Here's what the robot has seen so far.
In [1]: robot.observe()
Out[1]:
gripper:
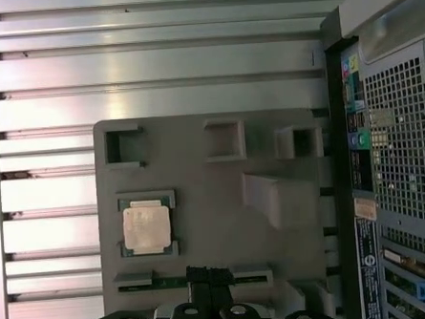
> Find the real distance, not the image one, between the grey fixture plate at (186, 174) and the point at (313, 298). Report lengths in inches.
I'd say 6.4 in.
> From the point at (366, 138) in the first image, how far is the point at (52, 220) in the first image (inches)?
approx 11.9 in
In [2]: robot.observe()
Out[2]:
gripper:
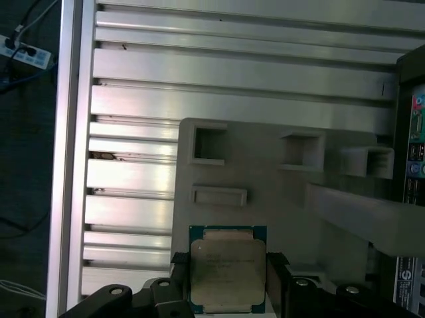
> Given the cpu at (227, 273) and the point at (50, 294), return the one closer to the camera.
The cpu at (227, 273), it seems.
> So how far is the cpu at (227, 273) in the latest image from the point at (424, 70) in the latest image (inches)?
My estimate is 10.2 in.
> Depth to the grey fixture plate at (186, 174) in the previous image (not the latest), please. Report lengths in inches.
I'd estimate 14.4 in.
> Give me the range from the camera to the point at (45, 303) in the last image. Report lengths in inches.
Maybe 43.1 in.
